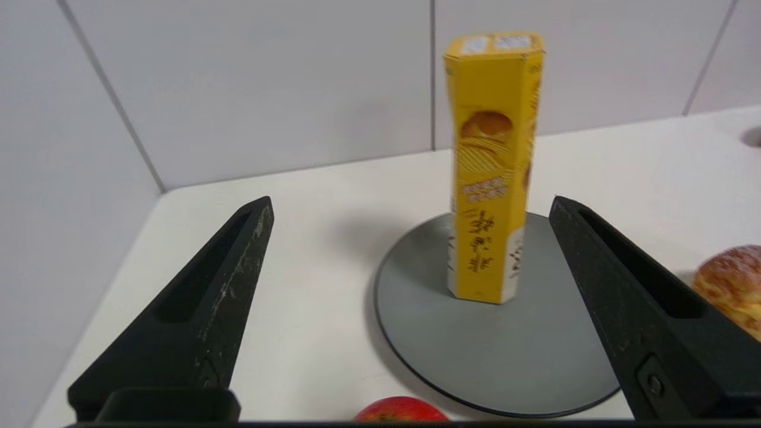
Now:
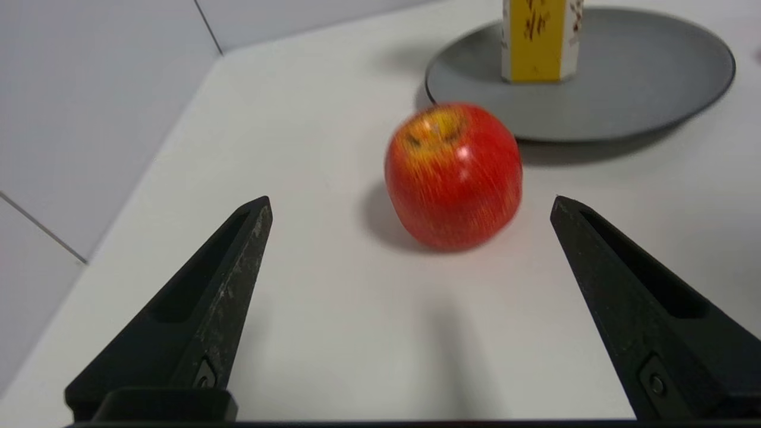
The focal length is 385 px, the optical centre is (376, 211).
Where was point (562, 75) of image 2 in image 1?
[503, 300]
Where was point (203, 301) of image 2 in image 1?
on the gripper
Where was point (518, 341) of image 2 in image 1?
out of view
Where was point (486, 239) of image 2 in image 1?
out of view
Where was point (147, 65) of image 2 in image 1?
[78, 237]
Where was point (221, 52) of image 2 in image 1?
[164, 191]
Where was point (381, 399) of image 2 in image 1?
out of view
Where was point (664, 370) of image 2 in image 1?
on the gripper
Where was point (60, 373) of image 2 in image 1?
out of view
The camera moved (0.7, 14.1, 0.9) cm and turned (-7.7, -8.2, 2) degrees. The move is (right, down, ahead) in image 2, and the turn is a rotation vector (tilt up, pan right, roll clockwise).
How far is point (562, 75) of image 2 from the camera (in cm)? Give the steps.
Match in image 1: (503, 300)
Lens distortion: small
With the camera's turn undone = (503, 300) rotated by (7.7, 8.2, -2) degrees = (566, 245)
Shift in y = 245 - 75 = 170 px
Pixels from centre = 245 - 211 = 34 px
Depth = (focal length · move down - pixels from centre · move ahead) / shift = (385 · 14.1 - 34 · 0.9) / 170 = (5428.5 - 30.6) / 170 = 5397.9 / 170 = 31.8 cm
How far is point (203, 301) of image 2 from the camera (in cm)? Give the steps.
Match in image 1: it moves with the camera, so can't triangulate
Depth ≈ 7.8 cm
